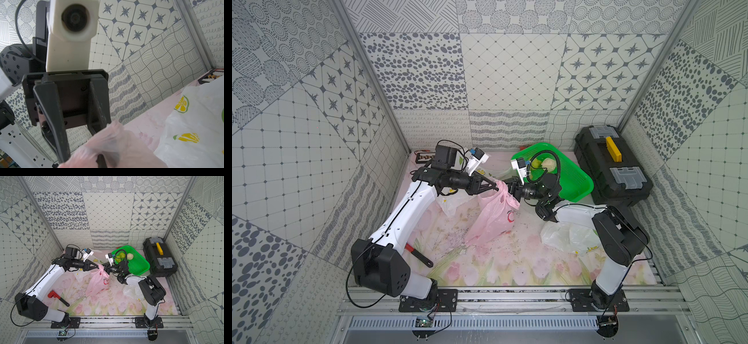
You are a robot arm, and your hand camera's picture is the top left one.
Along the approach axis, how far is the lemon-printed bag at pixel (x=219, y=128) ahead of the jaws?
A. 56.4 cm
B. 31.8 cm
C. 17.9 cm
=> C
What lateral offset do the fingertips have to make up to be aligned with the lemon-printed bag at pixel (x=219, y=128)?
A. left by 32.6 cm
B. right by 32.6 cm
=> B
